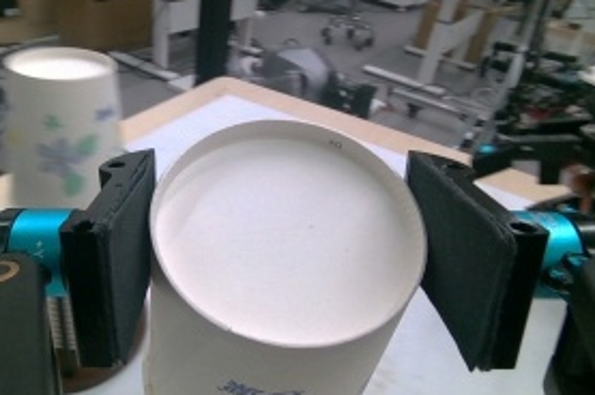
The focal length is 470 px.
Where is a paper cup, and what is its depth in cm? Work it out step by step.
Pixel: (63, 78)
Edge pixels: (7, 129), (116, 126)
Apparent span = sqrt((116 - 7)^2 + (129 - 126)^2) = 109 px
Physical span: about 5.5 cm
Distance from the camera = focal length * physical span / apparent span = 470 * 5.5 / 109 = 23.7 cm
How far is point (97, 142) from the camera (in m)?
0.244
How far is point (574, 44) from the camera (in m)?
3.297
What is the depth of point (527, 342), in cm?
37.0
